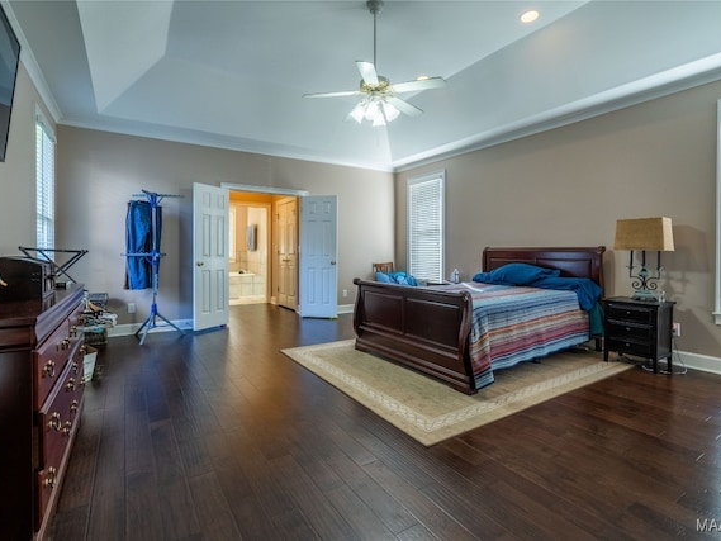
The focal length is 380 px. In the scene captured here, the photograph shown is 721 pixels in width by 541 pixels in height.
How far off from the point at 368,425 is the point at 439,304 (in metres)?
1.24

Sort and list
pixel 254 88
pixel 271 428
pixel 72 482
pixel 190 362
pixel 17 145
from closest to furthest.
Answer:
pixel 72 482 < pixel 271 428 < pixel 17 145 < pixel 190 362 < pixel 254 88

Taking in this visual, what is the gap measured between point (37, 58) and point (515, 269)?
5.29m

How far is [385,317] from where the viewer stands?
13.0 ft

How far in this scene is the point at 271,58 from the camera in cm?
455

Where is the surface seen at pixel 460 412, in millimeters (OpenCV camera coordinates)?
(712, 1005, 2650)

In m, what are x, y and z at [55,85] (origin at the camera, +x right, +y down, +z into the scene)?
(-3.08, -1.87, 3.92)

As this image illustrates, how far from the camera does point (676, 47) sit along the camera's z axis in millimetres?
3241

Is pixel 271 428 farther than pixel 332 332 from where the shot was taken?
No

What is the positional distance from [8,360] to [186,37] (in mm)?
4002

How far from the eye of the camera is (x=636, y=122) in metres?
3.97

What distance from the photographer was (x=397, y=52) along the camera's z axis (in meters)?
4.30

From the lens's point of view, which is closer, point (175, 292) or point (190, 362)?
point (190, 362)

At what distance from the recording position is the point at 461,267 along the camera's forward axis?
6.17m

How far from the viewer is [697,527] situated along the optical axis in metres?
1.52

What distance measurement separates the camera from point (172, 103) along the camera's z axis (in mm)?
4954

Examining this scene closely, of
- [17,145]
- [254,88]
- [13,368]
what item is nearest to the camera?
[13,368]

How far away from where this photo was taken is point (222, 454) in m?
2.16

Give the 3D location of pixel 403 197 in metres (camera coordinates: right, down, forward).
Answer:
(0.86, -1.46, 7.46)

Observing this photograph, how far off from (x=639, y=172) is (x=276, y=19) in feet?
13.4

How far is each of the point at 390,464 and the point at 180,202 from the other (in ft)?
16.2

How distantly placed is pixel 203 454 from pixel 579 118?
510 cm

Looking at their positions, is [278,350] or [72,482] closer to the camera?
[72,482]
